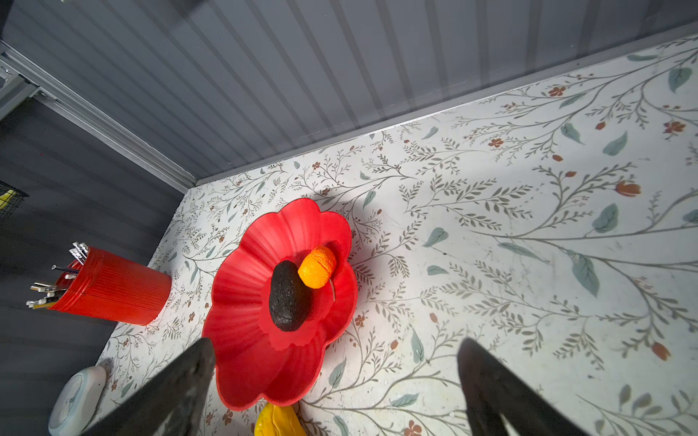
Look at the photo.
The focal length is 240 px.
The gripper lines up with the dark avocado seen at (289, 297) by moving to the left.
The move from the red flower-shaped fruit bowl seen at (267, 360) to the dark avocado seen at (289, 297) in camera left/right, up/down and forward/back is 3 centimetres to the right, 8 centimetres up and 2 centimetres back.
